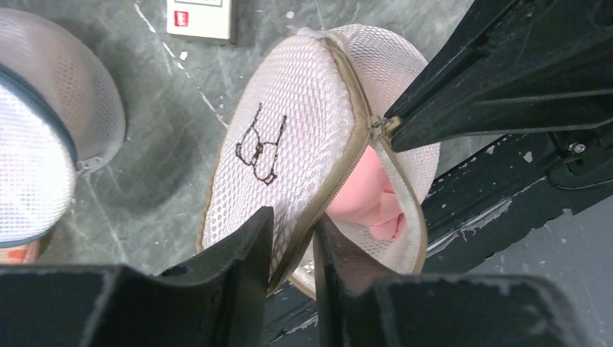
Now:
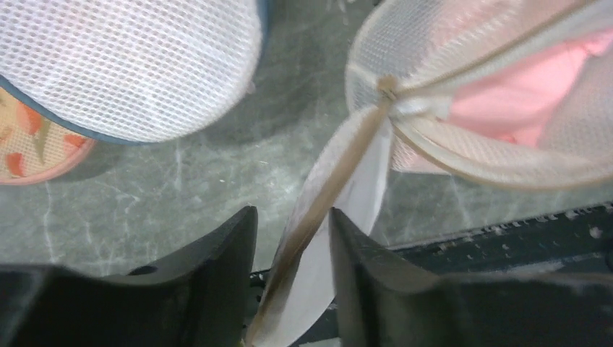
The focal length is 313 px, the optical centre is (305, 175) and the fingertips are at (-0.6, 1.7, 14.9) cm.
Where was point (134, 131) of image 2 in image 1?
[19, 231]
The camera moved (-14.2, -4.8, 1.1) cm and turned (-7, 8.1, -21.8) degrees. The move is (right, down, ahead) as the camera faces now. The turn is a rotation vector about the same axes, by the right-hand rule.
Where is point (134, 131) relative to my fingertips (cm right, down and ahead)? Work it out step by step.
In image 1: (19, 231)
Lens distortion: small
Without the rotation = (19, 231) rotated by (7, -8.1, 21.8) degrees = (-70, 61)
Disparity in x = -70 - 134 = -204 px
Pixels from centre = -70 - 305 = -375 px
Depth = (focal length × move right - pixels from centre × move ahead) / disparity = (313 × (-14.2) - (-375) × 1.1) / (-204) = (-4444.6 - (-412.5)) / (-204) = -4032.1 / (-204) = 19.8 cm
Right of the camera ≈ -11.0 cm
Down from the camera ≈ -2.8 cm
Offset = (right, down, depth) - fingertips = (-11.0, -2.8, 19.8) - (-0.6, 1.7, 14.9) = (-10.4, -4.5, 4.9) cm
Would the fingertips close on that exact spot? no
